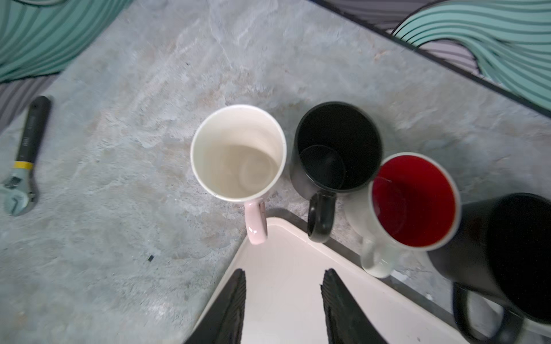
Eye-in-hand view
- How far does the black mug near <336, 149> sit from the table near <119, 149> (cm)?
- 30.1 cm
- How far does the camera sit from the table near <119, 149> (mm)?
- 270 mm
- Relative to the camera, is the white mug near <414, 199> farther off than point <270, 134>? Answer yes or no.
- yes
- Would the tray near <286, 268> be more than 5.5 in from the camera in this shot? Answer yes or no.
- yes
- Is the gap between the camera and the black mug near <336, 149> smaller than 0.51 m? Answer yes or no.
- yes
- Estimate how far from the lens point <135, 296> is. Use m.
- 0.226 m
